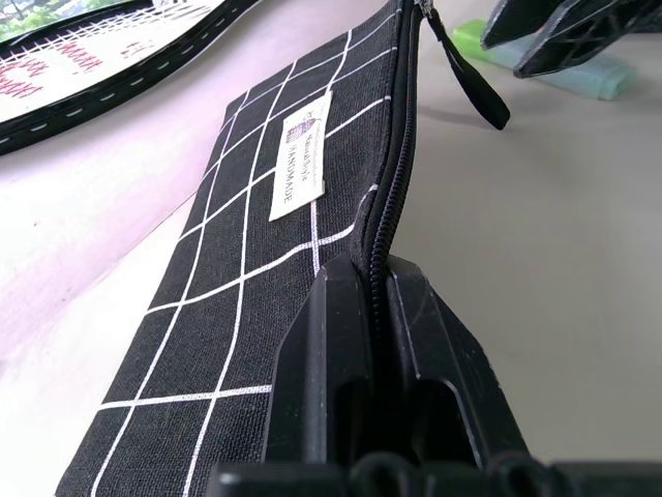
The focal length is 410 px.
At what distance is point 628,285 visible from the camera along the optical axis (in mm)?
138

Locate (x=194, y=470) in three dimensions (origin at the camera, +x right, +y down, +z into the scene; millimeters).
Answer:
(-33, 54, 99)

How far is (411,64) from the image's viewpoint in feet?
0.446

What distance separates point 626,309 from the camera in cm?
13.2

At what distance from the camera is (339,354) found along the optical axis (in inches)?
2.40

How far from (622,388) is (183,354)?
133 mm

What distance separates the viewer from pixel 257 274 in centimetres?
13.0

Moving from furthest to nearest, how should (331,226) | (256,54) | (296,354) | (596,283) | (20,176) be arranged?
(256,54) > (20,176) > (596,283) > (331,226) > (296,354)

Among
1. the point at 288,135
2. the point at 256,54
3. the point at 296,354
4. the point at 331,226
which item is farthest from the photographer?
the point at 256,54

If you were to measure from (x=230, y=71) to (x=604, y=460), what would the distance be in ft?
1.003

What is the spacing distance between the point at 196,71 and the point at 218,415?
0.279m

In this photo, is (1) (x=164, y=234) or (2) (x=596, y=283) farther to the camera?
(1) (x=164, y=234)

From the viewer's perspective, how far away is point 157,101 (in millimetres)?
284

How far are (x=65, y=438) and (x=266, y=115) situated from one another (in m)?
0.158

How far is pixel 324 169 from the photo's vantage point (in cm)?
13.4

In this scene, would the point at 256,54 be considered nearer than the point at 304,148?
No

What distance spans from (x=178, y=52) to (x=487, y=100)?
0.233m

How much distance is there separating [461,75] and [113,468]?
205mm

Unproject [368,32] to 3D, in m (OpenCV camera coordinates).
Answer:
(0.016, -0.094, 0.174)

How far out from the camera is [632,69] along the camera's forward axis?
203 millimetres

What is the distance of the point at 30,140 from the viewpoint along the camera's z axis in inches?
10.71

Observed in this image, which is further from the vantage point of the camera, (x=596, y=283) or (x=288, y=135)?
(x=288, y=135)

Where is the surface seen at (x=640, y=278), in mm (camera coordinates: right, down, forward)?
(108, 10, 139)
